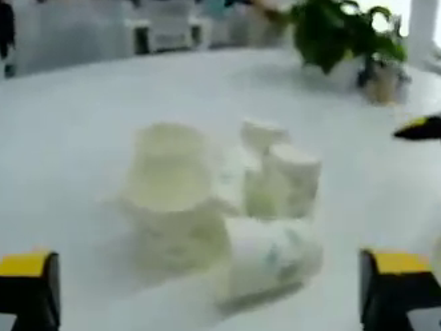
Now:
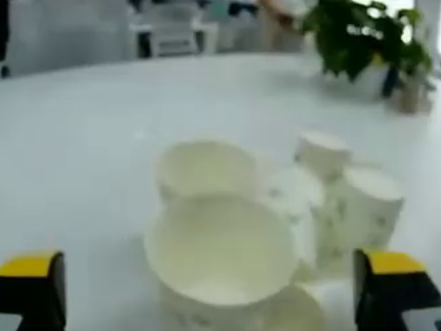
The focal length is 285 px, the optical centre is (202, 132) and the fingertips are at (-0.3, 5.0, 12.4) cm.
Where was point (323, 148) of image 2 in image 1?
[262, 129]
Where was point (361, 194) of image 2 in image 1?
[280, 159]
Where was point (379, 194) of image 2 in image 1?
[295, 159]
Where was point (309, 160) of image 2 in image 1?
[250, 139]
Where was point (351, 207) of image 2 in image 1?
[273, 170]
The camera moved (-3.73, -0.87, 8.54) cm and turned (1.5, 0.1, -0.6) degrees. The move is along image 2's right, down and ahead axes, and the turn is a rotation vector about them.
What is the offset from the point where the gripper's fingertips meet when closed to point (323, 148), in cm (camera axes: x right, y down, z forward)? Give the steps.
In image 1: (262, 129)
Lens distortion: too large to triangulate
Estimated depth ≈ 22.9 cm
Right of the camera ≈ 10.3 cm
Down from the camera ≈ 1.4 cm
From the fingertips = (right, down, depth) - fingertips = (10.3, 1.4, 22.9) - (-0.3, 5.0, 12.4) = (10.6, -3.6, 10.5) cm
Between the fingers? no
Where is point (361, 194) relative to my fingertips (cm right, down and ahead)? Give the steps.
In image 1: (280, 159)
Lens distortion: too large to triangulate
Estimated depth ≈ 16.9 cm
Right of the camera ≈ 10.8 cm
Down from the camera ≈ 4.2 cm
From the fingertips = (right, down, depth) - fingertips = (10.8, 4.2, 16.9) - (-0.3, 5.0, 12.4) = (11.1, -0.8, 4.5) cm
Between the fingers? no
